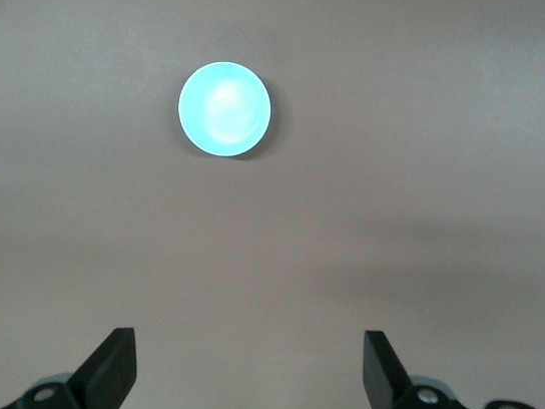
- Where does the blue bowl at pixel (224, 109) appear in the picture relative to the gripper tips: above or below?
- above
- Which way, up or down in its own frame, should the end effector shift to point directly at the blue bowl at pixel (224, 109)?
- up
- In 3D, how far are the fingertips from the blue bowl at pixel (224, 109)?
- 16.4 in
